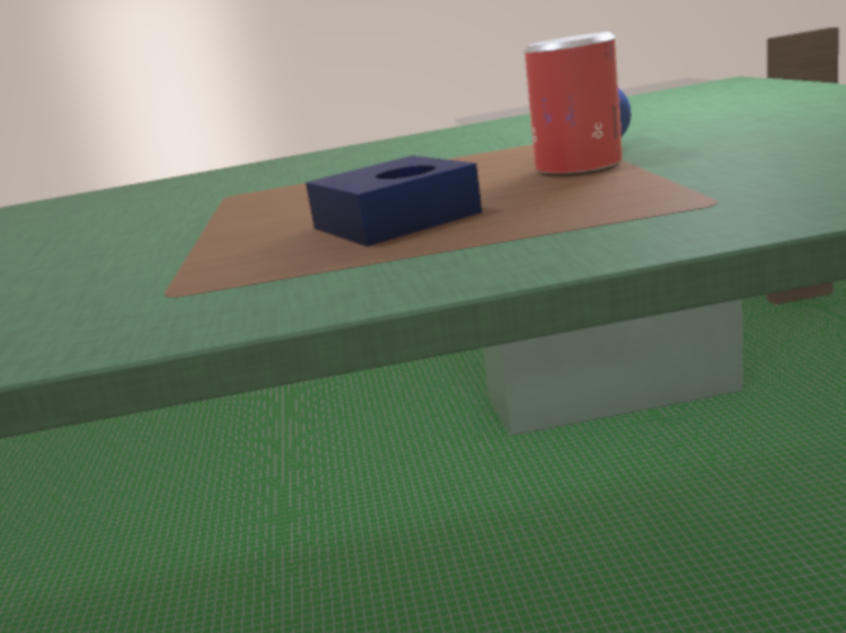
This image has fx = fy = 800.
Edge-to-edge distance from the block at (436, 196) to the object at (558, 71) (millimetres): 102
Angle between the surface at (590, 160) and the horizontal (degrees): 90
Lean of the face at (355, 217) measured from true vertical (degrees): 1
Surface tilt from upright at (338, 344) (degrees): 0
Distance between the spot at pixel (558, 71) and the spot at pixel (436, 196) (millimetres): 163
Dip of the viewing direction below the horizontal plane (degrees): 20
